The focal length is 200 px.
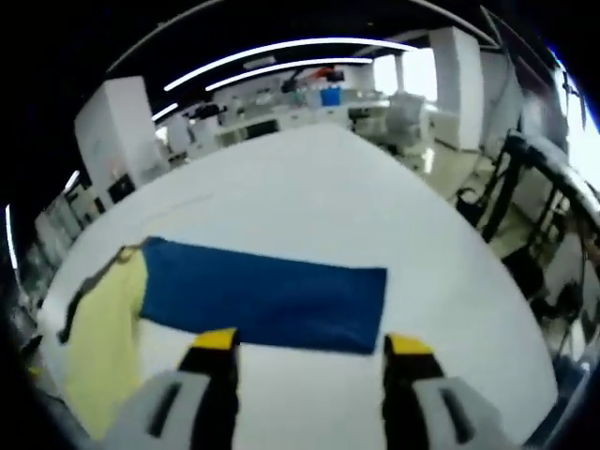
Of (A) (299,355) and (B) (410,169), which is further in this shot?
(B) (410,169)

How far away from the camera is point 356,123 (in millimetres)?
2468

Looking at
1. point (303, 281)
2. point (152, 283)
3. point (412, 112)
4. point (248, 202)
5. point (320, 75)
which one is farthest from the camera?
point (320, 75)

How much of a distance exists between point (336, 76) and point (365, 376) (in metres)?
5.62

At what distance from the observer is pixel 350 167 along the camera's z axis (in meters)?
0.40

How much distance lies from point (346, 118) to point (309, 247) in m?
2.31

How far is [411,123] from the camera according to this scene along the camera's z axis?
1.74 meters

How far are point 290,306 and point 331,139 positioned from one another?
61.2cm

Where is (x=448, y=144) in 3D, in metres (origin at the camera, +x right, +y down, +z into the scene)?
(2.570, -1.810, 2.584)

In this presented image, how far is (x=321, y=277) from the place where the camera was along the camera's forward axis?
199 mm

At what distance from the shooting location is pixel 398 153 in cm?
195.2

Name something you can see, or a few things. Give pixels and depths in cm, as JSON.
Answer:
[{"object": "blue template", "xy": [267, 295], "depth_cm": 19.3}]

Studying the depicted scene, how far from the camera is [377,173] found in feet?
1.18

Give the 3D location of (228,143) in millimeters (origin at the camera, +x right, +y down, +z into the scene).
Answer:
(-1094, -1369, 2294)

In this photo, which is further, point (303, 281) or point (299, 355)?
point (303, 281)

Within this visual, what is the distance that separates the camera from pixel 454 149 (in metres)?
2.52

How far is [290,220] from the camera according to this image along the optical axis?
0.936 ft

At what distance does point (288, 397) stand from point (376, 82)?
731.2cm
